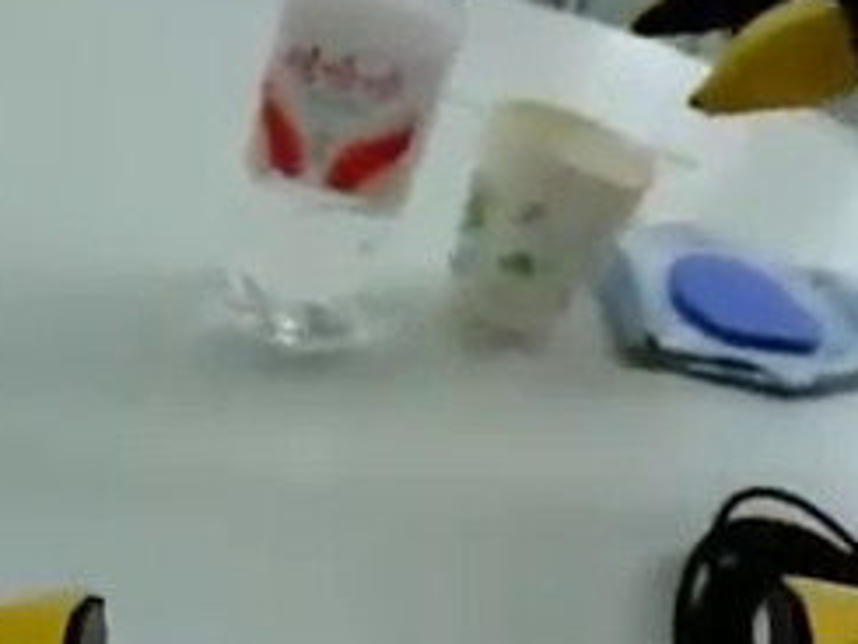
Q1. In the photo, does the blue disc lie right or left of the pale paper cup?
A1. Right

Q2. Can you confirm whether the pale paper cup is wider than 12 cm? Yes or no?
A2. No

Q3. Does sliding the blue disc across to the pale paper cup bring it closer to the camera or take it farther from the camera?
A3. Closer

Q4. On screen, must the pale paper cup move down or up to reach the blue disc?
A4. Down

